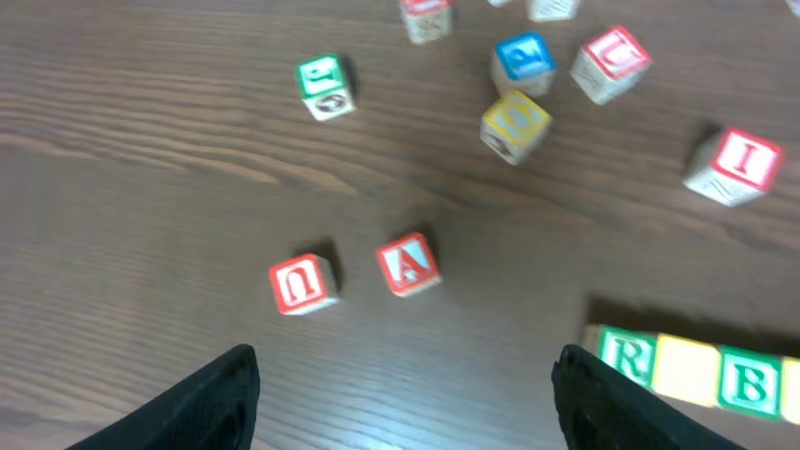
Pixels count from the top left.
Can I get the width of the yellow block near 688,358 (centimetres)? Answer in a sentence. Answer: The real-world width of the yellow block near 688,358 is close to 3.1 centimetres.
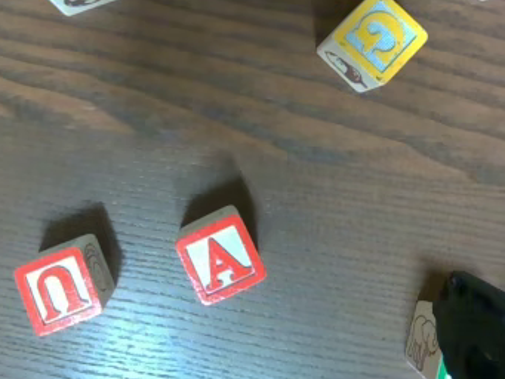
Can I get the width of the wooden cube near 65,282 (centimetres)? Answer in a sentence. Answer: The real-world width of the wooden cube near 65,282 is close to 3.7 centimetres.
